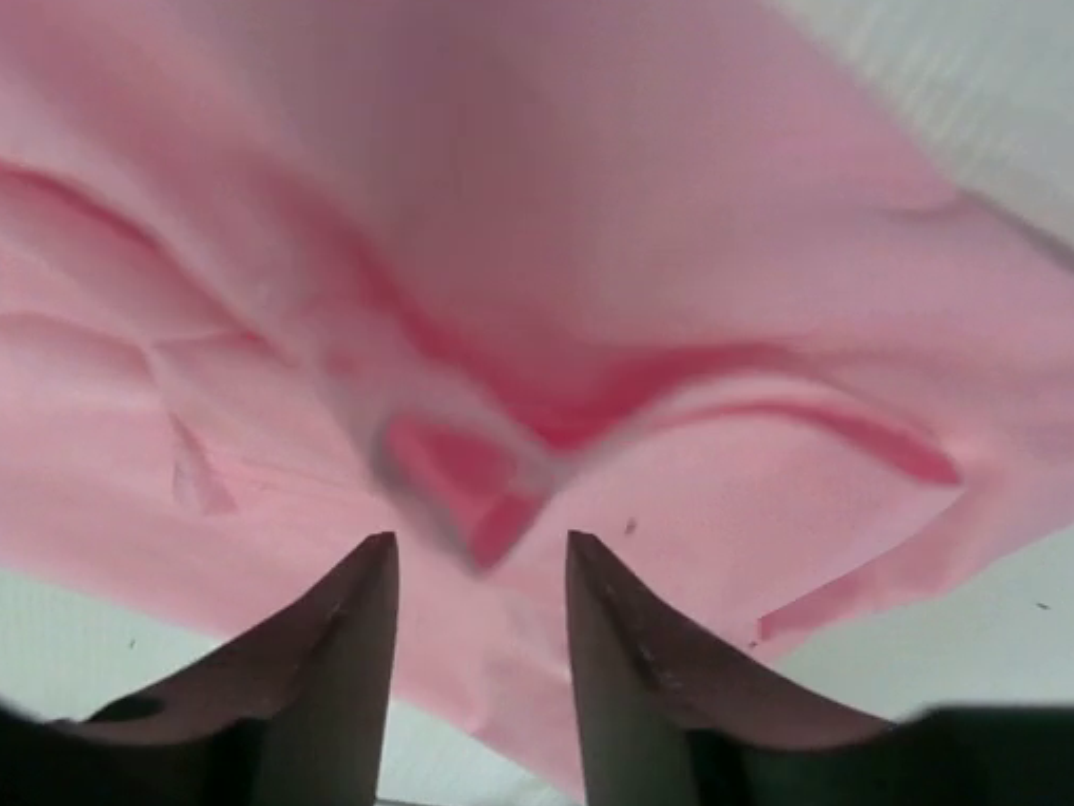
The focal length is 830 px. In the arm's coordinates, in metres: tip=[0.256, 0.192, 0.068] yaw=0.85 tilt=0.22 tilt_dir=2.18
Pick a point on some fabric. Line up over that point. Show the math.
Fabric: at (237, 256)
Spot straight below the gripper: (468, 391)
Gap right in the picture ≈ -0.046 m
Gap up in the picture ≈ 0.034 m
Picture right, in the arm's axes = (cos(yaw), sin(yaw)) = (cos(0.85), sin(0.85)) = (0.660, 0.751)
Picture up, in the arm's axes = (-sin(yaw), cos(yaw)) = (-0.751, 0.660)
Move = gap right · picture right + gap up · picture up = -0.046 · (0.660, 0.751) + 0.034 · (-0.751, 0.660) = (-0.056, -0.012) m
New position = tip + move = (0.256, 0.192) + (-0.056, -0.012) = (0.200, 0.180) m
Length of the move = √((-0.056)² + (-0.012)²) = 0.057 m
Already lined up (within 0.02 m)? 0.057 ≥ 0.02, so no
